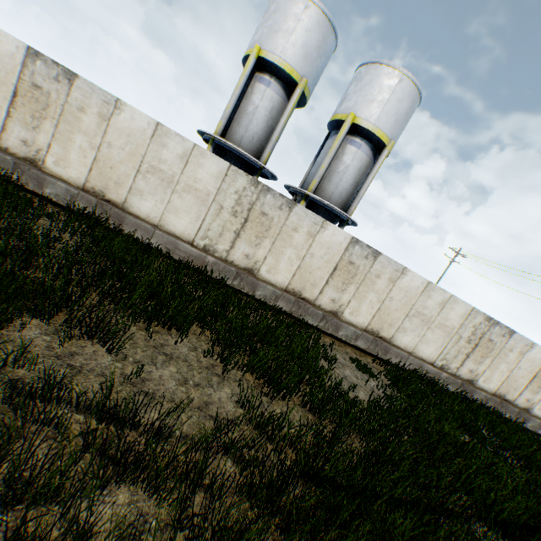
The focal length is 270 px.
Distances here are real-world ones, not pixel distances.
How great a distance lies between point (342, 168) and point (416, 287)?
8.05m

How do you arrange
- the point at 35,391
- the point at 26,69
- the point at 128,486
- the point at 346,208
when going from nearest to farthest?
the point at 128,486 → the point at 35,391 → the point at 26,69 → the point at 346,208

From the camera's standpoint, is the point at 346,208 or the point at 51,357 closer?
the point at 51,357

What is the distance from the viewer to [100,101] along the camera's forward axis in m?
7.89

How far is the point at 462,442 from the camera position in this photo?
7348mm

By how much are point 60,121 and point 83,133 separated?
26.0 inches

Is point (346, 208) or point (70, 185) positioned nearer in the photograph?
point (70, 185)

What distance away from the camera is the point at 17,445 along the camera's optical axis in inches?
98.0

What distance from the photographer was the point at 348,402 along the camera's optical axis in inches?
214

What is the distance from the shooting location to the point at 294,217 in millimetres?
9344

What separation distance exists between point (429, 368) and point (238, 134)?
14.3 meters

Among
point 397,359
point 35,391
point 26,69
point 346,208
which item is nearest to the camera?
point 35,391

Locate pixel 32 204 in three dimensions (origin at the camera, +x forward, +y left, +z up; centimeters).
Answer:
(738, 649, 179)

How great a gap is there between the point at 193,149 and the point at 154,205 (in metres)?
2.19

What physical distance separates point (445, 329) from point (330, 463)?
9.71 meters

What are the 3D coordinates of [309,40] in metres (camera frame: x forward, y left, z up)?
(13.12, -1.91, 11.13)

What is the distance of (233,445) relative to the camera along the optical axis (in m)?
3.41

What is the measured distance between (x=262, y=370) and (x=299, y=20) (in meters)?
15.7

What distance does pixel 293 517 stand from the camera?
291 centimetres

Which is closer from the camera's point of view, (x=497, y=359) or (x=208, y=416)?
(x=208, y=416)

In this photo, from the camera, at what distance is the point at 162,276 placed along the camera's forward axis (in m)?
6.51

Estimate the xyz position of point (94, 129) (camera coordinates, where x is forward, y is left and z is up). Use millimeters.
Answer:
(8055, 5248, 4191)

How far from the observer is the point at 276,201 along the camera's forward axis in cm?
915
